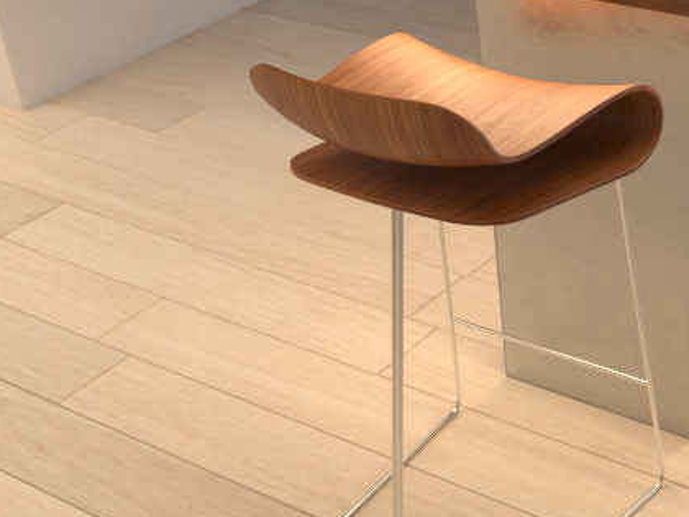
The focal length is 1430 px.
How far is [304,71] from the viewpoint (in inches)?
149

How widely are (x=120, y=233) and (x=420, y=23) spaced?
1.24 meters

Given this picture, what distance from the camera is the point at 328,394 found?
8.19ft

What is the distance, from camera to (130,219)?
317 centimetres

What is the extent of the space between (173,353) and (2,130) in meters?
1.21

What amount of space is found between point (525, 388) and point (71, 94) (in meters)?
1.81

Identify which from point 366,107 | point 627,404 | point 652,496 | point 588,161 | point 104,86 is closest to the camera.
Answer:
point 366,107

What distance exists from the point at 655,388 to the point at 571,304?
0.19 meters

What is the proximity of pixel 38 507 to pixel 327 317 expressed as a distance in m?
0.67

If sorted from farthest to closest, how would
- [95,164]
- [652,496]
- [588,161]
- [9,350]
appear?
[95,164]
[9,350]
[652,496]
[588,161]

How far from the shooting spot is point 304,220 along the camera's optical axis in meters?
3.07

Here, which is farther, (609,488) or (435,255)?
(435,255)

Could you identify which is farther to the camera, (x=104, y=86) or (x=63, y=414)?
(x=104, y=86)

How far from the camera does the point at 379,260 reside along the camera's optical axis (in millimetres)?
2886

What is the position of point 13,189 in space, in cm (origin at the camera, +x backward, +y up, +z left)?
(-337, 14, 73)

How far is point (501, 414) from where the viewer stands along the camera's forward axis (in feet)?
7.80

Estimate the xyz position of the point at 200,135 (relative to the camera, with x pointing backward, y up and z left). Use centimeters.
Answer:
(-351, 28, 33)

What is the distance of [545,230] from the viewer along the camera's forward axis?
2257 mm

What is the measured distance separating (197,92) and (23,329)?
43.0 inches

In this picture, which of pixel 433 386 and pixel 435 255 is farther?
pixel 435 255

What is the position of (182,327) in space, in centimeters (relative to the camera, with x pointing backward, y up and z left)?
(-276, -13, 30)

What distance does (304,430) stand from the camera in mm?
2414

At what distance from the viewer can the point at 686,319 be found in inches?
84.3
